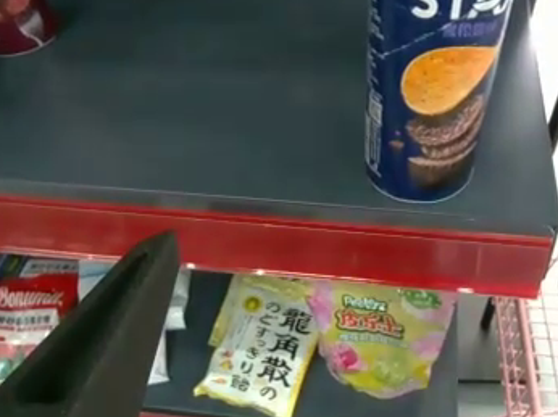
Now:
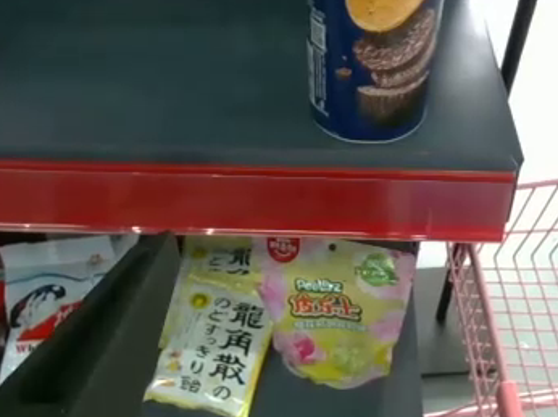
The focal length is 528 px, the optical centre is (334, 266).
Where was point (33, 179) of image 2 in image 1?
[118, 219]
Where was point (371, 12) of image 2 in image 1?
[424, 99]
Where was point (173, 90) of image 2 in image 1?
[241, 139]
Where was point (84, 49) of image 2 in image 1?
[164, 92]
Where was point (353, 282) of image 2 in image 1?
[398, 303]
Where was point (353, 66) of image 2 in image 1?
[406, 140]
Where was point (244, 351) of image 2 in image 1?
[291, 355]
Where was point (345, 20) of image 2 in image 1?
[400, 103]
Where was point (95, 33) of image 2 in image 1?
[175, 75]
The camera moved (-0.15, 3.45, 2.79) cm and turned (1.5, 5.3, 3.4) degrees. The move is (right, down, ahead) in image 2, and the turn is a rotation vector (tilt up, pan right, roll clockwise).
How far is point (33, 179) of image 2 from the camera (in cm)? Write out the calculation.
Match in image 1: (118, 219)
Lens distortion: small
Without the rotation = (118, 219) rotated by (-1.5, -5.3, -3.4) degrees = (57, 246)
Parallax in y = 246 - 179 = 67 px
Pixels from centre = 246 - 266 = -20 px
Depth = (focal length × move down - pixels from centre × move ahead) / parallax = (528 × 3.45 - (-20) × 2.79) / 67 = (1821.6 - (-55.8)) / 67 = 1877.4 / 67 = 28.0 cm
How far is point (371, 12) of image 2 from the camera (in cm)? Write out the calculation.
Match in image 1: (424, 99)
Lens distortion: small
Without the rotation = (424, 99) rotated by (-1.5, -5.3, -3.4) degrees = (364, 112)
Parallax in y = 112 - 12 = 100 px
Pixels from centre = 112 - 266 = -154 px
Depth = (focal length × move down - pixels from centre × move ahead) / parallax = (528 × 3.45 - (-154) × 2.79) / 100 = (1821.6 - (-429.66)) / 100 = 2251.26 / 100 = 22.5 cm
